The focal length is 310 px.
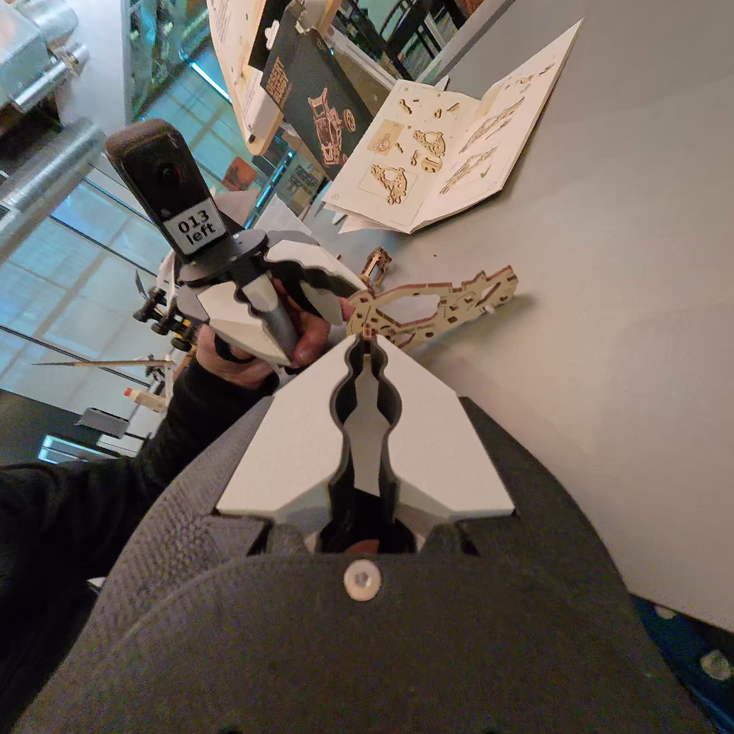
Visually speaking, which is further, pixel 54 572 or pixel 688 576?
pixel 54 572

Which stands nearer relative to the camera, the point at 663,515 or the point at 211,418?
the point at 663,515

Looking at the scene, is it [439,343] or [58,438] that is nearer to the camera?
[439,343]

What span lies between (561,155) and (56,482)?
0.501 meters

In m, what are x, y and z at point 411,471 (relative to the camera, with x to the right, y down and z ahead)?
(0.010, 0.024, 0.072)

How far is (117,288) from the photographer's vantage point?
4315 mm

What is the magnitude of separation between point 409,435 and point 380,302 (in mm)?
89

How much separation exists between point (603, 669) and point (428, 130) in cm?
36.5

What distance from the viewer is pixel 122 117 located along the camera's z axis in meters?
3.576

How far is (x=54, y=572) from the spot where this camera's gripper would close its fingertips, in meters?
0.358

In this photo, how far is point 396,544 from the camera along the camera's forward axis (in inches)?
5.87

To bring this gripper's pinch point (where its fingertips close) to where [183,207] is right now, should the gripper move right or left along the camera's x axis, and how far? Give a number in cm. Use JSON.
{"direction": "left", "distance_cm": 13.1}

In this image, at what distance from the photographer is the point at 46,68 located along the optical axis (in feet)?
9.199

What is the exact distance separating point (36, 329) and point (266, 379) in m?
5.315

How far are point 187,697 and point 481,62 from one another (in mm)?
526

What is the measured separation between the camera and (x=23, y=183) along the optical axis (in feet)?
10.742

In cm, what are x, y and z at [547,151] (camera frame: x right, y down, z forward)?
(10.7, -12.7, 18.2)

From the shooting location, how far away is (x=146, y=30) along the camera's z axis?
3.516 meters

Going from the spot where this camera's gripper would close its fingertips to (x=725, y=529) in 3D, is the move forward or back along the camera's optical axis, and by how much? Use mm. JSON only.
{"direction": "back", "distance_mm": 85}

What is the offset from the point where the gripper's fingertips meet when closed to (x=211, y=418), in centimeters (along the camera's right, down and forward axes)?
(-16.2, 6.8, 16.9)

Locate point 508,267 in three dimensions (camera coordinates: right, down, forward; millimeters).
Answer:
(61, -43, 133)

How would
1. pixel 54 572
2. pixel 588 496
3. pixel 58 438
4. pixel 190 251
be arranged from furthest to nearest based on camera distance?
pixel 58 438
pixel 54 572
pixel 190 251
pixel 588 496

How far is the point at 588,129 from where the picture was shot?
6.43 inches

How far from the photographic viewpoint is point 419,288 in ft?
0.479

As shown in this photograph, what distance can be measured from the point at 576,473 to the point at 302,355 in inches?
7.78

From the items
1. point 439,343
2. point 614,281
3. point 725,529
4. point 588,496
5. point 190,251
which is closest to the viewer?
point 725,529

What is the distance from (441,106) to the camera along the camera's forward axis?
29.7 centimetres
